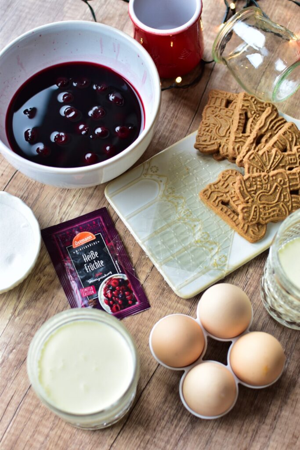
Please compute the straight-line distance between the egg carton cup located at <201, 361> and the glass jar located at <36, 357>. Round it. Use a full sentence.
A straight line from the egg carton cup located at <201, 361> to the glass jar located at <36, 357> would be 0.14 metres long.
What's the camera's distance to the glass jar located at <36, 357>? Round it. Use a full sentence.
The camera sees the glass jar located at <36, 357> at a depth of 0.54 metres.
Could you work out the distance between the point at <73, 208> and the glass jar of cream located at <84, 367>? Round it. Use a full sentence.
Going straight from the point at <73, 208> to the glass jar of cream located at <84, 367> covers 0.16 metres.
Checking: how far is the glass jar of cream located at <84, 367> from my camera right now? Round it. Use a full sentence.
Along the camera's viewing axis, the glass jar of cream located at <84, 367> is 0.54 metres out.
Which is the more faraway one, the point at <73, 208> or the brown egg located at <257, 358>? Use a full sentence.
Ranking the point at <73, 208> and the brown egg located at <257, 358> by depth, the farther comes out as the point at <73, 208>.
Estimate how far from the lens the egg carton cup located at <201, 361> is. Round it. Use a full sentence.
The egg carton cup located at <201, 361> has a depth from the camera of 0.59 metres.
